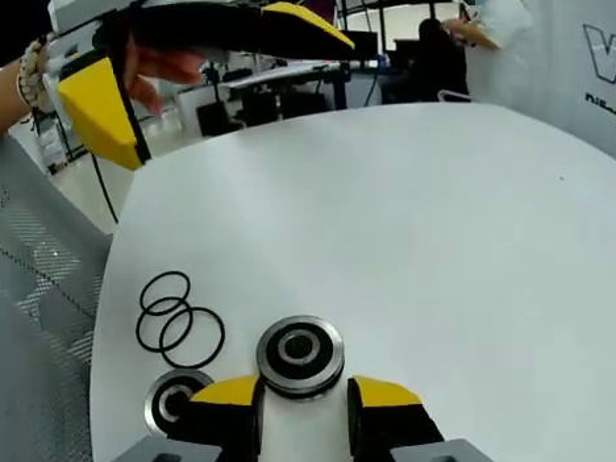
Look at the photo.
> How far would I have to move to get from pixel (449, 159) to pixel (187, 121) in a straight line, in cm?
383.0
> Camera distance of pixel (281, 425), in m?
0.106
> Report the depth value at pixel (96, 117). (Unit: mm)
61
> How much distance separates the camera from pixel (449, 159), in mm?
339
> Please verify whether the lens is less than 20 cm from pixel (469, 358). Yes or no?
Yes
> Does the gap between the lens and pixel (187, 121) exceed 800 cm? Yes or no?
No
